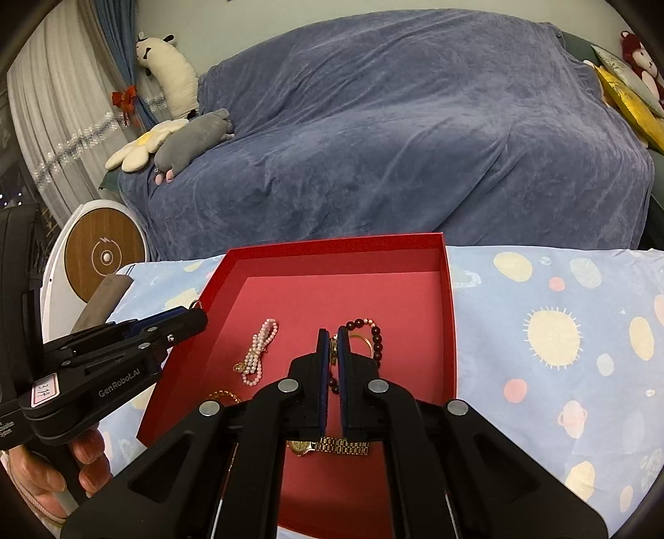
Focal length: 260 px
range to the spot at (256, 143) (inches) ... 33.3
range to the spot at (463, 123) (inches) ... 21.3
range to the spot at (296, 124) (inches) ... 35.4
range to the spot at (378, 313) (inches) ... 9.2
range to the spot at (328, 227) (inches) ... 30.0
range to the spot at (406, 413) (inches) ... 2.5
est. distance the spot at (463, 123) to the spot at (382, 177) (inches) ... 11.2
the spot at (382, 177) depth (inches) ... 24.8
